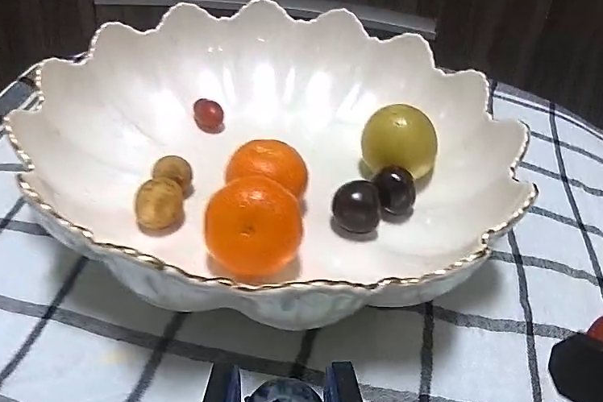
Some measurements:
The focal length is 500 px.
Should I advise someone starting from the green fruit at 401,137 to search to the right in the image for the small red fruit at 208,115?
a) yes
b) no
b) no
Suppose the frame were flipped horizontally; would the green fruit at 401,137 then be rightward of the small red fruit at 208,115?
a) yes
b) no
b) no
